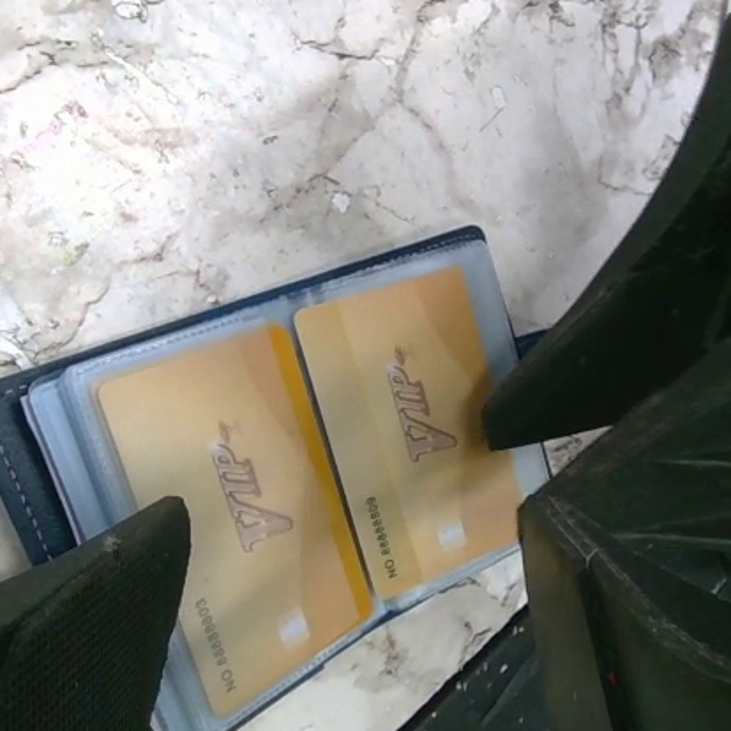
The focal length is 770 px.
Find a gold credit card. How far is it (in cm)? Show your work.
Position in the image: (211, 421)
Edge pixels: (186, 351), (301, 664)
Span in pixels = √((301 − 186)² + (664 − 351)²) = 333 px
Physical span ≈ 8.6 cm
Distance from the camera = focal length × physical span ÷ span in pixels = 770 × 8.6 ÷ 333 = 19.9 cm
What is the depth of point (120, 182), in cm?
18.7
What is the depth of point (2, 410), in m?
0.163
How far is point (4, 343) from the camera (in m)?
0.170
